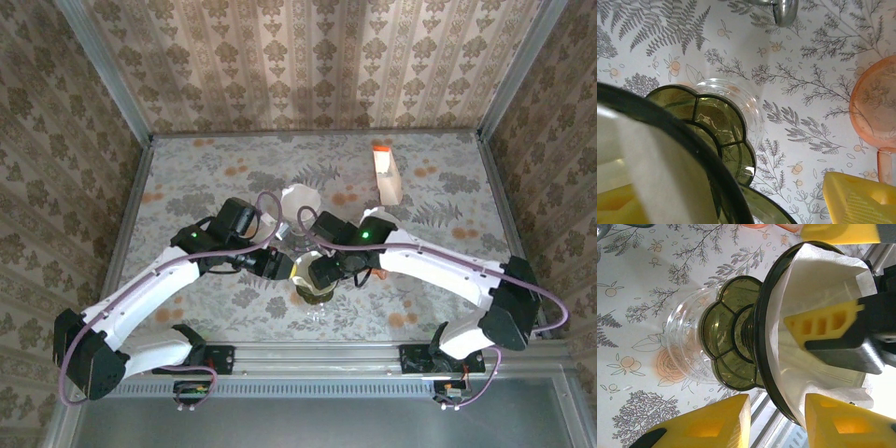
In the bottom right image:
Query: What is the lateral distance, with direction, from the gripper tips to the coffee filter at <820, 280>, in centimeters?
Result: right by 2.4 centimeters
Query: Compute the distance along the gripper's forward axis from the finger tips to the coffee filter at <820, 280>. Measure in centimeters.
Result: 4.9 centimeters
